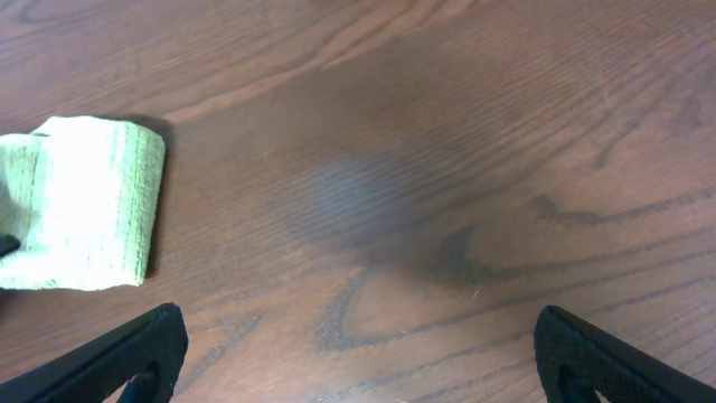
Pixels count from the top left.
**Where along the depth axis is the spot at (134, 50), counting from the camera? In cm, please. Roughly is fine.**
Roughly 37cm.

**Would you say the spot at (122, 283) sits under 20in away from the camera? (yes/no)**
Yes.

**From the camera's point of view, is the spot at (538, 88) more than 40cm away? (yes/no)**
No.

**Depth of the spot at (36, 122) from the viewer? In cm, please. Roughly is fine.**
Roughly 35cm.

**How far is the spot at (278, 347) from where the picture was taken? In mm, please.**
Roughly 244mm.

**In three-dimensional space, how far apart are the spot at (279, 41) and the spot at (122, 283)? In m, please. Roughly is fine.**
Roughly 0.25m.

